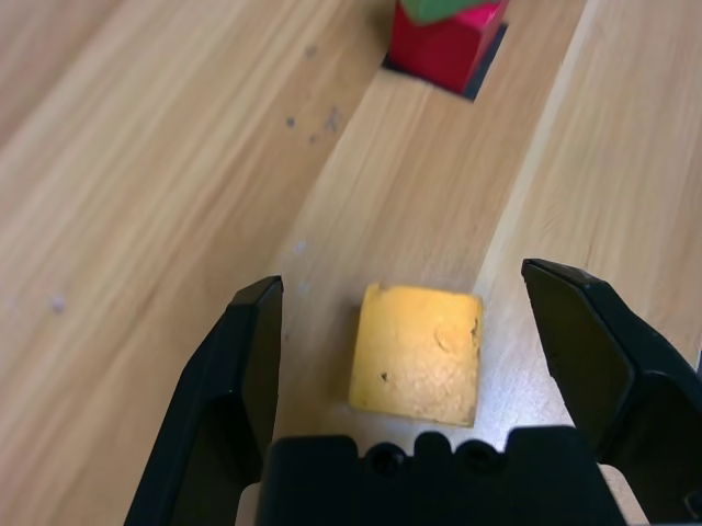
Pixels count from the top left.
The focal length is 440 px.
To pick up the small matte yellow cube, how wide is it across? Round it. Tell me briefly.
Something like 4 cm.

